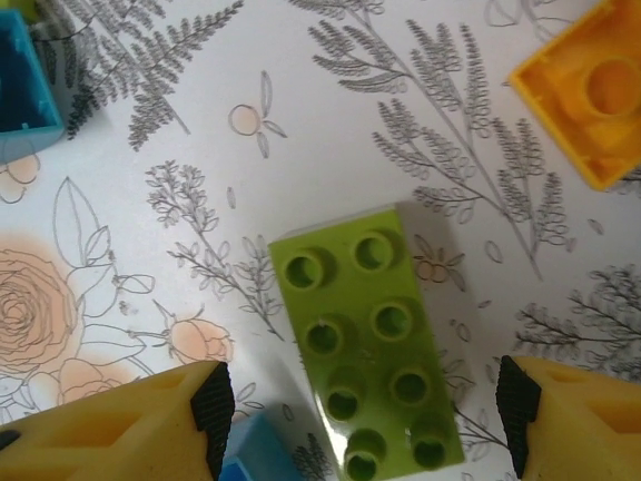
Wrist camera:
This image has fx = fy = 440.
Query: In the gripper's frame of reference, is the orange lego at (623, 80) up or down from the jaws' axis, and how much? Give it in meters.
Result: 0.059 meters up
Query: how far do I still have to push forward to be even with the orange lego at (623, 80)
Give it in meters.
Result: 0.024 meters
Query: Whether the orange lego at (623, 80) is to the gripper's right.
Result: Yes
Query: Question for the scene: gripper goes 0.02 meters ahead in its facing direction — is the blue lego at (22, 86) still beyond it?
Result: Yes
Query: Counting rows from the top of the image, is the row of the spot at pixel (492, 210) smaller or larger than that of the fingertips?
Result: Smaller
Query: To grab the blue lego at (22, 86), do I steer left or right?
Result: Left
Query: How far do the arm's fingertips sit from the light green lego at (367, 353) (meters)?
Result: 0.008 meters
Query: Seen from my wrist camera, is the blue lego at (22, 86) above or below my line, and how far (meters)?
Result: 0.055 meters up
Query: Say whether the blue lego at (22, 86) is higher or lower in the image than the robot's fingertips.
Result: Higher
